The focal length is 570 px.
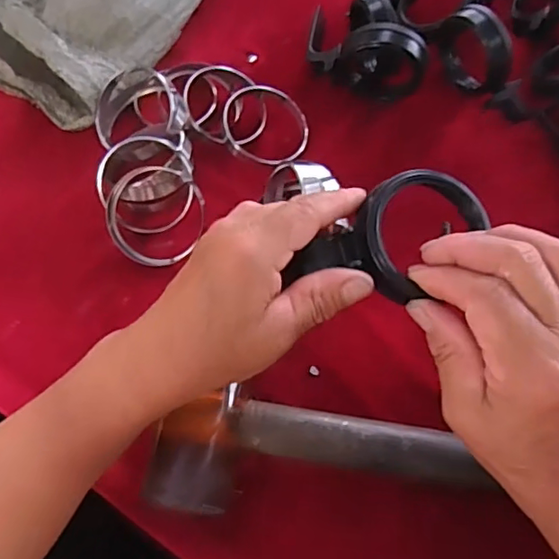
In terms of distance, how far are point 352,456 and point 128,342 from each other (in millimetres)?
146

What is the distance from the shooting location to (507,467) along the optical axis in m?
0.27

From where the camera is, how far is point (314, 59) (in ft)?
1.66

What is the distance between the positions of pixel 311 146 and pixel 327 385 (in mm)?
211

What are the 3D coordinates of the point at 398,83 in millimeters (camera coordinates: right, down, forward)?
(101, -167, 480)

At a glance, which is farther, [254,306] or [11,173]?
[11,173]

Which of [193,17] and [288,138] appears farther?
[193,17]

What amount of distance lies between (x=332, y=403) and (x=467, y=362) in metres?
0.13

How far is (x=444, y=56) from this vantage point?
1.645 feet

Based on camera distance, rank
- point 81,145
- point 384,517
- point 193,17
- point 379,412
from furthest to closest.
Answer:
point 193,17, point 81,145, point 379,412, point 384,517

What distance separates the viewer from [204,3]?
1.800 ft

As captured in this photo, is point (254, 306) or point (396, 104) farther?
point (396, 104)

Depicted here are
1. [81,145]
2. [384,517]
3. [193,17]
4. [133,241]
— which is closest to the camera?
[384,517]

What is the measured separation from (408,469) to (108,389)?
0.18 metres

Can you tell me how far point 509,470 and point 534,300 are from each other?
80 millimetres

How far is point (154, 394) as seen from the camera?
0.877 ft

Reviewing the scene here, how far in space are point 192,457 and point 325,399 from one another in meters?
0.10

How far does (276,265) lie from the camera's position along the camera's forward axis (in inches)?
10.45

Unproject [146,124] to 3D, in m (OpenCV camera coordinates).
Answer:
(-0.115, -0.133, 0.478)

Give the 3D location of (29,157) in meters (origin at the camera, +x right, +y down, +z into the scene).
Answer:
(-0.213, -0.103, 0.470)

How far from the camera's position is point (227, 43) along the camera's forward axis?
53.2cm

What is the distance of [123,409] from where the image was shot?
0.881 ft

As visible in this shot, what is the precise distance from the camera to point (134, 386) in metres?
0.27
